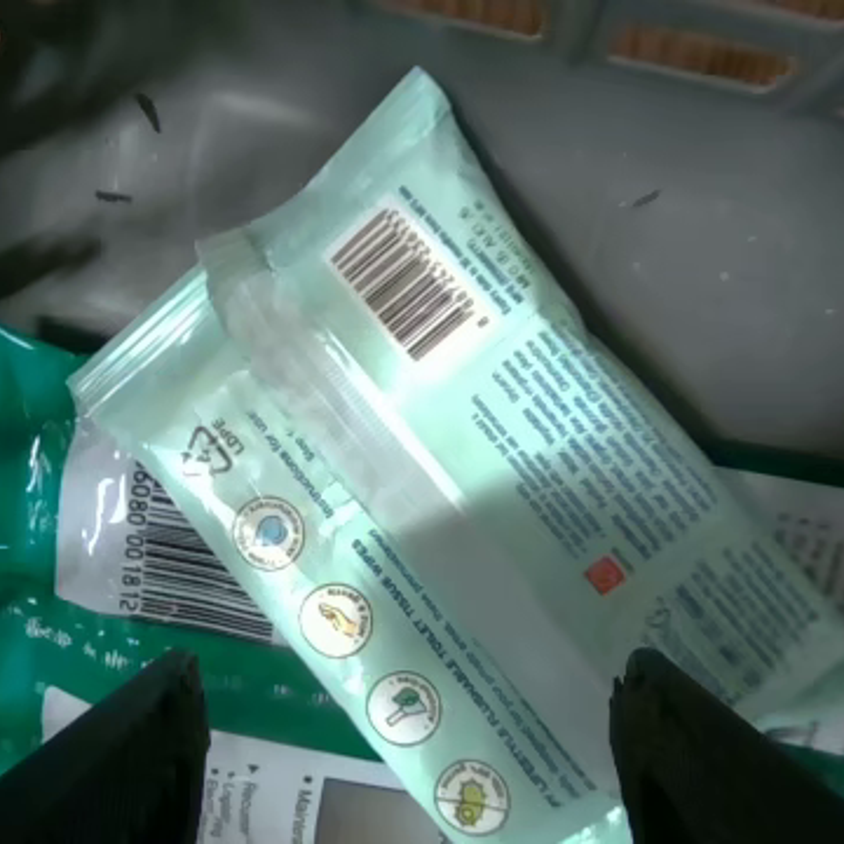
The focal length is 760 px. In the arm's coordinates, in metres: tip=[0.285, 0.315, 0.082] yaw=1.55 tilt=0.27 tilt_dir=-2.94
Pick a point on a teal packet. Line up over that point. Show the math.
Teal packet: at (477, 526)
Where the gripper would land: (414, 584)
Gap right in the picture ≈ 0.011 m
Gap up in the picture ≈ 0.010 m
Picture right, in the arm's axes = (cos(yaw), sin(yaw)) = (cos(1.55), sin(1.55)) = (0.021, 1.000)
Picture up, in the arm's axes = (-sin(yaw), cos(yaw)) = (-1.000, 0.021)
Move = gap right × picture right + gap up × picture up = 0.011 × (0.021, 1.000) + 0.010 × (-1.000, 0.021) = (-0.010, 0.011) m
Target = tip + move = (0.285, 0.315) + (-0.010, 0.011) = (0.275, 0.326) m
Distance to move = √((-0.010)² + 0.011²) = 0.015 m
Lined up to begin with (within 0.02 m)? 0.015 < 0.02, so yes
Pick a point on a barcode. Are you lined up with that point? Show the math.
Barcode: at (388, 261)
Where the gripper would land: (414, 584)
Gap right in the picture ≈ -0.005 m
Gap up in the picture ≈ 0.054 m
Picture right, in the arm's axes = (cos(yaw), sin(yaw)) = (cos(1.55), sin(1.55)) = (0.021, 1.000)
Picture up, in the arm's axes = (-sin(yaw), cos(yaw)) = (-1.000, 0.021)
Move = gap right × picture right + gap up × picture up = -0.005 × (0.021, 1.000) + 0.054 × (-1.000, 0.021) = (-0.054, -0.004) m
Target = tip + move = (0.285, 0.315) + (-0.054, -0.004) = (0.231, 0.311) m
Distance to move = √((-0.054)² + (-0.004)²) = 0.054 m
Lined up (within 0.02 m)? 0.054 ≥ 0.02, so no
